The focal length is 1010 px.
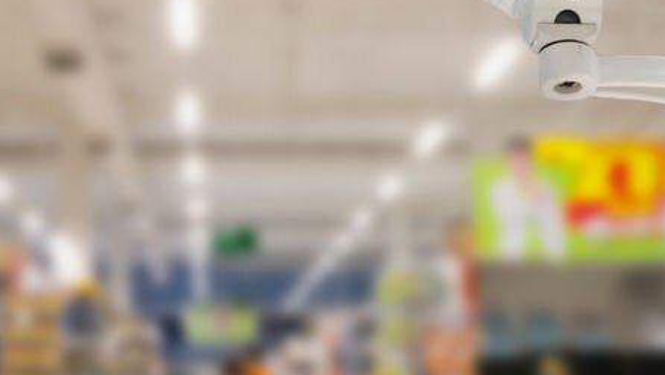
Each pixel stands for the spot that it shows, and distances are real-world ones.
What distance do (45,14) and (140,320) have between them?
25.3 ft

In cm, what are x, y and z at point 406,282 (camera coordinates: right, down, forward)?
(62, 82, 899)

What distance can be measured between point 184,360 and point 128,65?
12855 mm

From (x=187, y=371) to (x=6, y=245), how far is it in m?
16.8

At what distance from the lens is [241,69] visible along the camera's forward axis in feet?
40.1

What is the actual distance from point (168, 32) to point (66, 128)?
3.75 m

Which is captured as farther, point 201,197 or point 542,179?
point 201,197

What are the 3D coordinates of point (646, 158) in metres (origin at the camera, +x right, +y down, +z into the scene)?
(1.62, -0.16, 5.57)

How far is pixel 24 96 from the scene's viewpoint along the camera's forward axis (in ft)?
44.4

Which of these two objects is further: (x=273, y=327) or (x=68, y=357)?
(x=273, y=327)

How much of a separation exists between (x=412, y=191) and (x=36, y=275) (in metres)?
10.7

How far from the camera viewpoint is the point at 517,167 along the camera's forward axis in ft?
18.2

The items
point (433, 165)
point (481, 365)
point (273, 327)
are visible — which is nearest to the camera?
point (481, 365)

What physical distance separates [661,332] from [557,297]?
539 millimetres

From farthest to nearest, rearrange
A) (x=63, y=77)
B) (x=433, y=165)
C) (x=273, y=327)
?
(x=273, y=327) > (x=433, y=165) > (x=63, y=77)

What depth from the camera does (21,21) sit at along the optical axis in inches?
422

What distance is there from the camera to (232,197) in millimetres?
19632

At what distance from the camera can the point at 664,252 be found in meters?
5.43

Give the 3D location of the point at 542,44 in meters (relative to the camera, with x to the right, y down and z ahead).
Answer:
(0.12, -0.08, 0.58)

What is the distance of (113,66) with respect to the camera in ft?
40.5

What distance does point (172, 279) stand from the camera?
30.0 meters

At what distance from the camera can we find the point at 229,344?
24.0 meters

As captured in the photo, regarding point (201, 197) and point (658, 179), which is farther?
point (201, 197)
